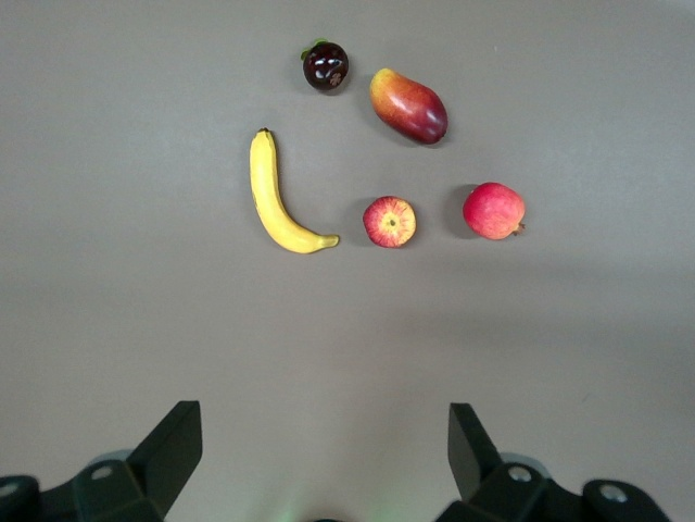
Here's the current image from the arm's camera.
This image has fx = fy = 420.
### What lateral offset do the fingertips have to make up to be aligned with the apple @ x=389, y=216 (inches)?
2.4 in to the right

### fingertips to the apple @ x=389, y=216, forward component along the approach axis only (inches)?
around 16.1 in

### wrist cam says up or down from the tool axis for the apple @ x=389, y=216?
up

